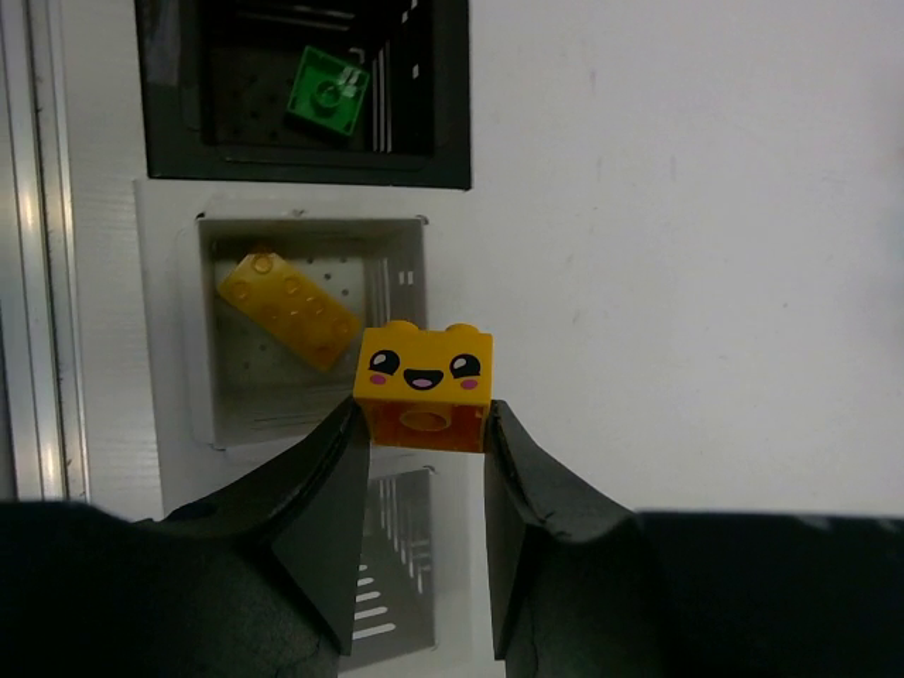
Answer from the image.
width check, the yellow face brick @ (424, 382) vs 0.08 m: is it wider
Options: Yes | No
No
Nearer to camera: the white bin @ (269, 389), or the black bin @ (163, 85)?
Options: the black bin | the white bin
the black bin
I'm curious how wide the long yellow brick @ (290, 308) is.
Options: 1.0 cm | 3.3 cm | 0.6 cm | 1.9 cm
3.3 cm
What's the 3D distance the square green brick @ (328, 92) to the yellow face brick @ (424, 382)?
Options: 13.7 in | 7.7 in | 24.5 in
7.7 in
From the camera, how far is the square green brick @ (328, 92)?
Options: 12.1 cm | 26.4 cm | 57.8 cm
26.4 cm
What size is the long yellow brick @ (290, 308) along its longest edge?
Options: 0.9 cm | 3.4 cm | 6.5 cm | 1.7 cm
6.5 cm
